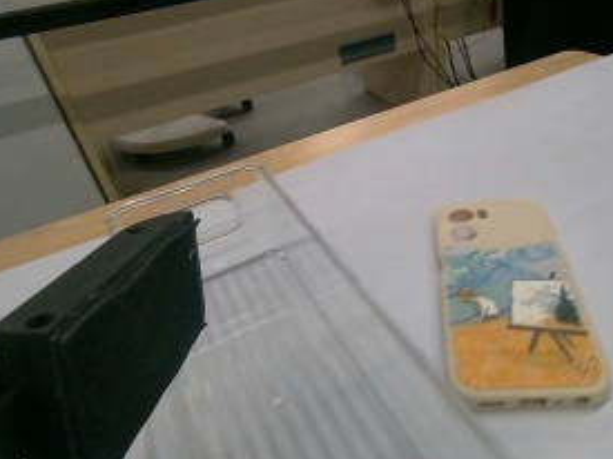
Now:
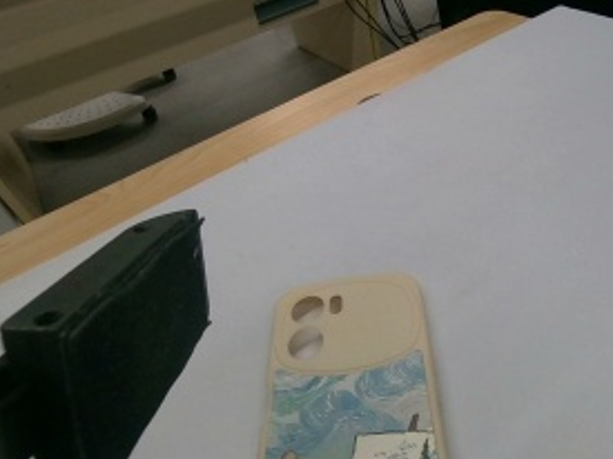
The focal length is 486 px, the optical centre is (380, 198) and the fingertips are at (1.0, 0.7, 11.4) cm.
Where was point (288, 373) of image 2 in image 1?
[455, 248]
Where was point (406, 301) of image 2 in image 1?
[535, 215]
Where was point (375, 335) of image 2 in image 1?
[515, 231]
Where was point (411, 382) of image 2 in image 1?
[546, 256]
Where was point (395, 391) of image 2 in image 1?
[536, 259]
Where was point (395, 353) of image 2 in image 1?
[532, 240]
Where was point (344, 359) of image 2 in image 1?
[495, 242]
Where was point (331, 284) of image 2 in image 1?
[475, 203]
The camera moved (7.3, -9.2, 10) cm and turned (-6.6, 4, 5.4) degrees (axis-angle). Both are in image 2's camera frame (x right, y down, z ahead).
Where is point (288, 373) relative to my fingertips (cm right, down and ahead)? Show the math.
Same point in image 1: (455, 248)
Lens distortion: small
Corrected for the turn = (455, 248) rotated by (6.6, -4, -5.4) degrees = (422, 186)
Parallax in y = 186 - 373 = -187 px
Pixels from centre = 186 - 198 = -12 px
Depth = (focal length * move down - pixels from centre * move ahead) / parallax = (486 * (-9.2) - (-12) * 10) / (-187) = (-4471.2 - (-120)) / (-187) = -4351.2 / (-187) = 23.3 cm
Right of the camera = (x - centre x) * depth / focal length = (288 - 380) * 23.3 / 486 = -4.4 cm
Down from the camera = (y - centre y) * depth / focal length = (373 - 198) * 23.3 / 486 = 8.4 cm
From the fingertips = (right, down, depth) - fingertips = (-4.4, 8.4, 23.3) - (1.0, 0.7, 11.4) = (-5.4, 7.7, 11.9) cm
Between the fingers? no
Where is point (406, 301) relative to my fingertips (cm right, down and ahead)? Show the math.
Same point in image 1: (535, 215)
Lens distortion: small
Corrected for the turn = (535, 215) rotated by (6.6, -4, -5.4) degrees = (497, 146)
Parallax in y = 146 - 301 = -155 px
Pixels from centre = 146 - 198 = -52 px
Depth = (focal length * move down - pixels from centre * move ahead) / parallax = (486 * (-9.2) - (-52) * 10) / (-155) = (-4471.2 - (-520)) / (-155) = -3951.2 / (-155) = 25.5 cm
Right of the camera = (x - centre x) * depth / focal length = (406 - 380) * 25.5 / 486 = 1.4 cm
Down from the camera = (y - centre y) * depth / focal length = (301 - 198) * 25.5 / 486 = 5.4 cm
From the fingertips = (right, down, depth) - fingertips = (1.4, 5.4, 25.5) - (1.0, 0.7, 11.4) = (0.4, 4.7, 14.1) cm
Between the fingers? no
